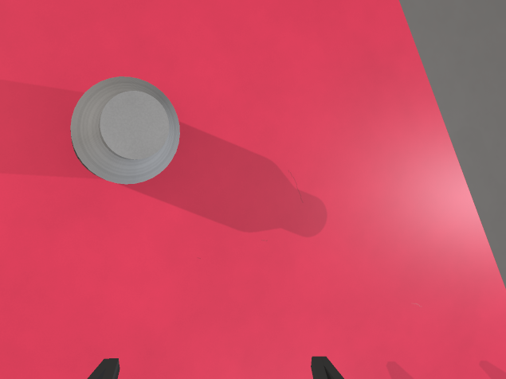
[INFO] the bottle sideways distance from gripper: 4 centimeters to the left
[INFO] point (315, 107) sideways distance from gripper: 7 centimeters to the right
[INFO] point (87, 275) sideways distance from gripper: 9 centimeters to the left
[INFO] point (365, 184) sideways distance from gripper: 12 centimeters to the right
